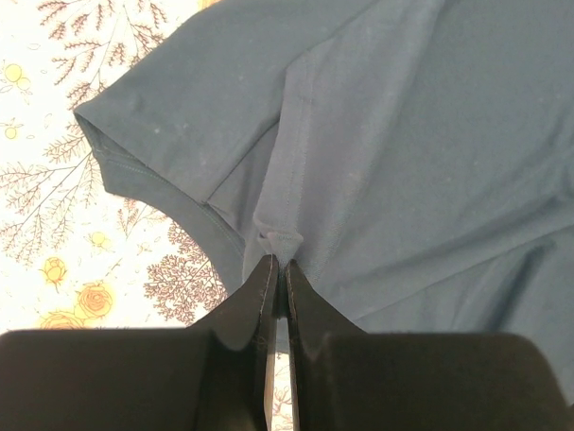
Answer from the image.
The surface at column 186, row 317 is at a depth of 11.6 inches.
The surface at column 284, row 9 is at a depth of 10.0 inches.
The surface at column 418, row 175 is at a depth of 11.0 inches.
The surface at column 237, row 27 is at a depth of 10.1 inches.
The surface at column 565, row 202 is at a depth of 11.3 inches.
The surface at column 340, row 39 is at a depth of 10.0 inches.
